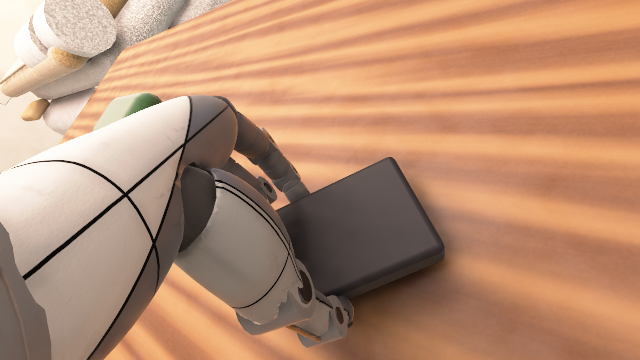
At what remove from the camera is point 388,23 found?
28.4 centimetres

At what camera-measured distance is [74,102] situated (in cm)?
191.4

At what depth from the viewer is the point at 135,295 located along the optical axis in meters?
0.060

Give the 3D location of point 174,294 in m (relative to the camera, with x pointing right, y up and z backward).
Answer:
(-0.131, -0.103, -0.274)

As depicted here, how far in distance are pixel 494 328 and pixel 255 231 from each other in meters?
0.126

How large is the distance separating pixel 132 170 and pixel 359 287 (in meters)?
0.124

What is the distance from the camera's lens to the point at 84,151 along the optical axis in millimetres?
65

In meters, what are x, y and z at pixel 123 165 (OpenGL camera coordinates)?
(-0.043, 0.003, -0.066)

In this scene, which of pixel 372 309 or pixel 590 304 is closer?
pixel 590 304

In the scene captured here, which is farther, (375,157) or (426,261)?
(375,157)

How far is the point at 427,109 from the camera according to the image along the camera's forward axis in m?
0.217

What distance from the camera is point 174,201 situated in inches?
2.88

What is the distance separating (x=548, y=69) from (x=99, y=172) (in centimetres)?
22.8

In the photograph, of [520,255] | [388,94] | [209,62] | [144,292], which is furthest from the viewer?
[209,62]

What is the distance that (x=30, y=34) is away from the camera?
1257 millimetres

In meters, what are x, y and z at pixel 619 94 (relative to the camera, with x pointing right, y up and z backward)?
(0.155, 0.044, -0.158)

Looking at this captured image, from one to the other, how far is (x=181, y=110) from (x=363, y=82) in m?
0.197

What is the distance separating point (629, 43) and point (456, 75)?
3.45 inches

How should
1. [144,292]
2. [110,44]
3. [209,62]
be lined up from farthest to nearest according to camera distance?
[110,44]
[209,62]
[144,292]

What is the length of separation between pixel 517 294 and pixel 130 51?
97.1cm

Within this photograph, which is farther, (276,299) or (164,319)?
(164,319)

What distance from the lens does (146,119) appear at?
0.086 meters

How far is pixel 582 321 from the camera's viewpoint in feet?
0.419
